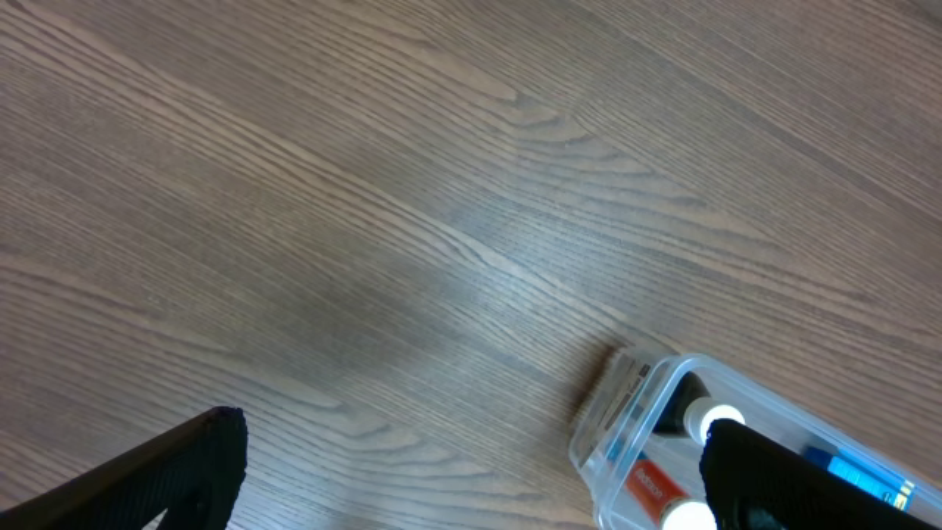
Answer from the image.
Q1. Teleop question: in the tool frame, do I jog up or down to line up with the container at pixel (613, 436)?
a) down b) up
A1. a

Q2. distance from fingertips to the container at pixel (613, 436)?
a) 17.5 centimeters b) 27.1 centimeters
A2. b

